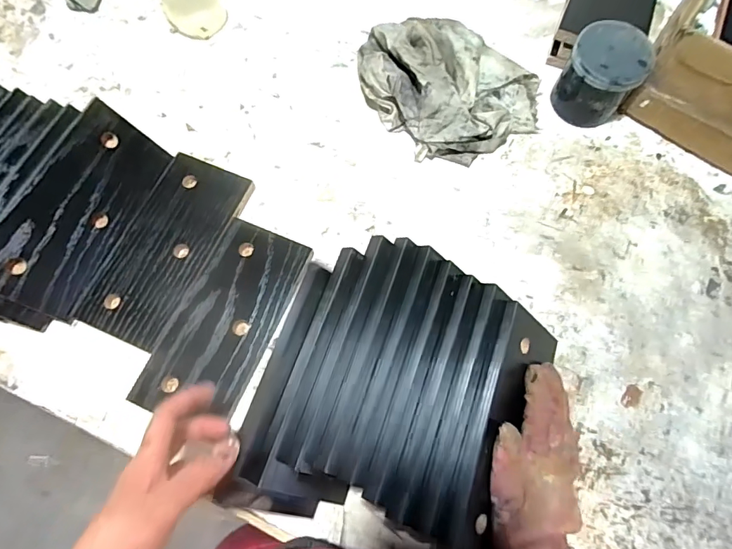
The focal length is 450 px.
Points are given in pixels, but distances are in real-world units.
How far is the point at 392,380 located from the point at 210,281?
0.705ft

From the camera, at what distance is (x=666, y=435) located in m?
0.423

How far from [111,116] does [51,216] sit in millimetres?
117

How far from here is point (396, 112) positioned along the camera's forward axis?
1.686 feet

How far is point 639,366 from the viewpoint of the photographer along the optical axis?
1.471 feet

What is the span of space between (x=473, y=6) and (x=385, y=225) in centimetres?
34.9

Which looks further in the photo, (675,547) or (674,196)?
(674,196)

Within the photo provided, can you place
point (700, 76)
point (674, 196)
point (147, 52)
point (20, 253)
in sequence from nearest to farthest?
point (20, 253) < point (700, 76) < point (674, 196) < point (147, 52)

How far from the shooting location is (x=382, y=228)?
489 mm

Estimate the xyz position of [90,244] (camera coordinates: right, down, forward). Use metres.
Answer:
(-0.279, -0.030, 0.451)

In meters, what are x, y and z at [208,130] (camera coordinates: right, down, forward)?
(-0.187, -0.171, 0.531)

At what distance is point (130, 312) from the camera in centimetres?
44.3

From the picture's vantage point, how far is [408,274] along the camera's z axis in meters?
0.391

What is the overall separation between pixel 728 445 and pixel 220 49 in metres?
0.709

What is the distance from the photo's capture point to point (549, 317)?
460 millimetres

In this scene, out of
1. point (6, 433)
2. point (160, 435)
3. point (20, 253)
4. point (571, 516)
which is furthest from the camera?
point (6, 433)

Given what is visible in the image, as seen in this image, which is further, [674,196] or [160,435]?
[674,196]

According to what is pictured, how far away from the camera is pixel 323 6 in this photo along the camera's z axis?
607 millimetres

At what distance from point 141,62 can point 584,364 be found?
627 mm

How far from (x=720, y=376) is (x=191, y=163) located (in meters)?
0.595

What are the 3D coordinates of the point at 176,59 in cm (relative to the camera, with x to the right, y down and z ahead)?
(-24.0, -27.1, 56.5)

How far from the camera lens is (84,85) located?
1.795 ft

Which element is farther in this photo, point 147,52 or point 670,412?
point 147,52
